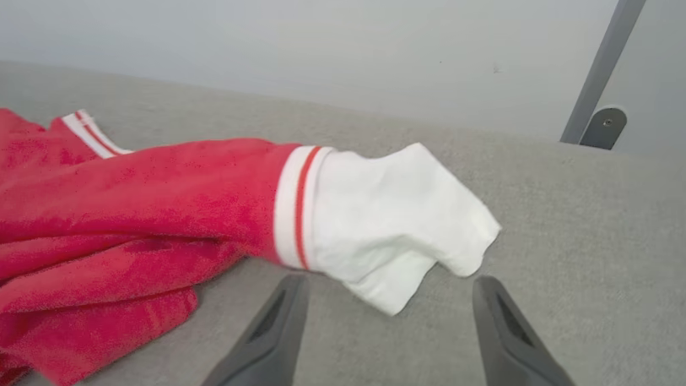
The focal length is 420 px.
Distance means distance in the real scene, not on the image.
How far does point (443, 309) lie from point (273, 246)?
9.3cm

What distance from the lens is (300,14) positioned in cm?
52.3

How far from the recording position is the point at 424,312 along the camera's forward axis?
0.684 ft

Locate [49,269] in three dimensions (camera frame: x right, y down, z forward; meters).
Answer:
(-0.125, 0.033, 0.184)

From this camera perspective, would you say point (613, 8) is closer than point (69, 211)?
No

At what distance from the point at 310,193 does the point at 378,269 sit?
0.163 ft

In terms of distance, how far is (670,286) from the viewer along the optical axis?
214 millimetres

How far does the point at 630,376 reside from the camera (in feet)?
0.588

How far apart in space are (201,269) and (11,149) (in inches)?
7.39

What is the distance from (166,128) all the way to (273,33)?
0.260 meters

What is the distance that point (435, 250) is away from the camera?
0.209 m

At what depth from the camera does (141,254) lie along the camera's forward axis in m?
0.197

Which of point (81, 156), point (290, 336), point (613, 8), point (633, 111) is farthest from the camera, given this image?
point (633, 111)

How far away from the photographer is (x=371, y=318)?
0.208 metres

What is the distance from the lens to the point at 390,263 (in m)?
0.206

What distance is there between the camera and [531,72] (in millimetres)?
478

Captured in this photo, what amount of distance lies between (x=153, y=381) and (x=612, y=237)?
0.268 meters

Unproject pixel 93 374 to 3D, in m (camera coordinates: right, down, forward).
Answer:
(-0.119, 0.086, 0.199)

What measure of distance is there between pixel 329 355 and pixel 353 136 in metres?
0.184

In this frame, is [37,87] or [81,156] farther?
[37,87]

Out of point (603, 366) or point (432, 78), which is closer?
point (603, 366)

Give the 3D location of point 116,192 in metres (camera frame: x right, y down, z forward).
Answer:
(-0.108, 0.000, 0.211)

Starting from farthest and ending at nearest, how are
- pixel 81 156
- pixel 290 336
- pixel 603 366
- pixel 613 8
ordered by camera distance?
pixel 613 8 → pixel 81 156 → pixel 603 366 → pixel 290 336
